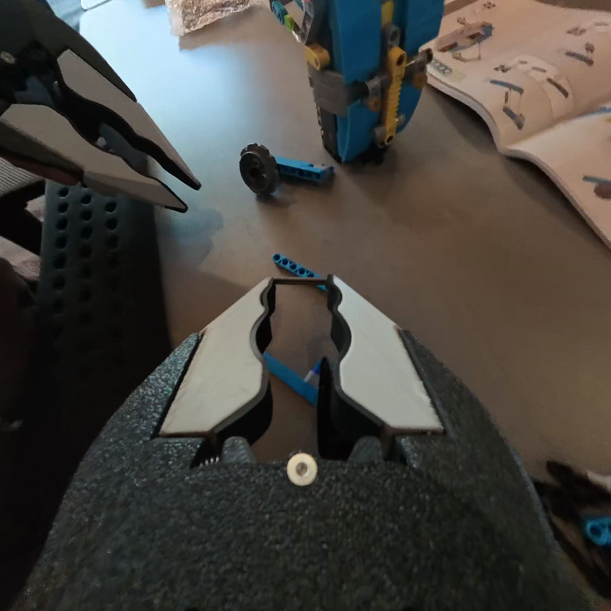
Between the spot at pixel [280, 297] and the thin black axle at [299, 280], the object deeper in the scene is the spot at pixel [280, 297].
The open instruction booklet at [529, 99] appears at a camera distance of 19.6 cm.
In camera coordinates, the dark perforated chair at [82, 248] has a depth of 21.9 cm.
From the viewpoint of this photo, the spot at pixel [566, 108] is 19.7 cm away.
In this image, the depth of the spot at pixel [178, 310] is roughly 20.7 cm.
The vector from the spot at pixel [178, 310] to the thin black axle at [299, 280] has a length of 11.4 cm.
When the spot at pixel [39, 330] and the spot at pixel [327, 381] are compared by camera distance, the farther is the spot at pixel [39, 330].
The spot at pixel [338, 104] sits 17.5 cm from the camera.
